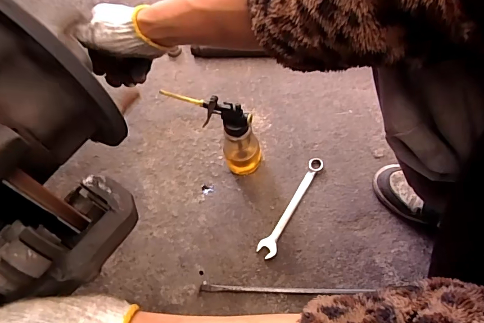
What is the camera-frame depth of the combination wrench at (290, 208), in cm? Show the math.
Edge pixels: (319, 157), (264, 259)
Real size across the line of sight ~ 21.6 cm
Size in pixels = sqrt((319 - 264)**2 + (259 - 157)**2) = 116 px
Focal length ~ 360 px
Depth = focal length * real size / size in pixels = 360 * 21.6 / 116 = 67.0 cm
